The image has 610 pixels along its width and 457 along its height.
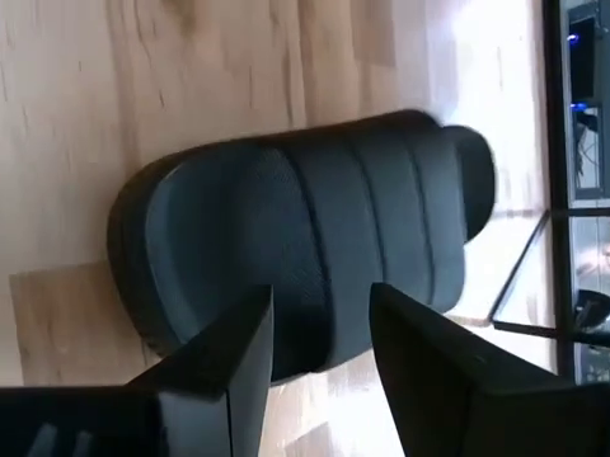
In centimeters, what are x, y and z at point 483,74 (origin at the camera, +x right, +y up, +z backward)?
(15.5, 13.4, -36.3)

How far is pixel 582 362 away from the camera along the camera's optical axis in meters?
0.518

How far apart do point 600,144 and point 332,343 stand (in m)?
3.331

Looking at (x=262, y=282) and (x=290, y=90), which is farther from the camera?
(x=290, y=90)

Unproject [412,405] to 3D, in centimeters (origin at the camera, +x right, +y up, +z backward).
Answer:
(2.1, -3.4, -8.0)

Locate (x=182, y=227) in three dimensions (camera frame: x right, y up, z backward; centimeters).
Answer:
(-3.8, 0.0, -12.5)

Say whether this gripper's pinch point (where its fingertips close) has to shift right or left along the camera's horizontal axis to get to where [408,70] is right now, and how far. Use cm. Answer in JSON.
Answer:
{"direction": "right", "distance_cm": 6.3}

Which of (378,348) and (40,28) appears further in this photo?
(40,28)

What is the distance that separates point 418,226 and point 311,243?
0.175 feet

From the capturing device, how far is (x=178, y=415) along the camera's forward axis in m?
0.037

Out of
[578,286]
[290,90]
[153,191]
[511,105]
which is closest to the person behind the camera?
[153,191]

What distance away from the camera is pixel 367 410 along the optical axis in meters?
0.233

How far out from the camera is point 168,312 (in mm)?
123

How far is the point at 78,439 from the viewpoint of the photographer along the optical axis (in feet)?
0.114

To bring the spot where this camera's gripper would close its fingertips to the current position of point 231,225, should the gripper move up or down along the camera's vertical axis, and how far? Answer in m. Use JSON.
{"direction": "up", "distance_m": 0.020}

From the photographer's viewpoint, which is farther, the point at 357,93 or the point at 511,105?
the point at 511,105

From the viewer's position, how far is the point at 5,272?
4.55 inches

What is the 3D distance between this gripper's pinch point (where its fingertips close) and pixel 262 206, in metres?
0.041

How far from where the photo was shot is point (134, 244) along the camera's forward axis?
0.400 ft

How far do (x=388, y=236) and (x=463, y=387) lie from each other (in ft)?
0.326

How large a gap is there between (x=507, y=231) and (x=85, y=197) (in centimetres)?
37.5

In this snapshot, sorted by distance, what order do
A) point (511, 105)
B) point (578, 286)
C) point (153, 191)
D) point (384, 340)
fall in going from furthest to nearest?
point (578, 286) > point (511, 105) > point (153, 191) > point (384, 340)

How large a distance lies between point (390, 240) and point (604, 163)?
10.773ft

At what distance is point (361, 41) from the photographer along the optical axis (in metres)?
0.240

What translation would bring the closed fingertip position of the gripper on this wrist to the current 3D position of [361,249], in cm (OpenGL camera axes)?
(1.4, 1.1, -4.1)

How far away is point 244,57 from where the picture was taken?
0.590 ft
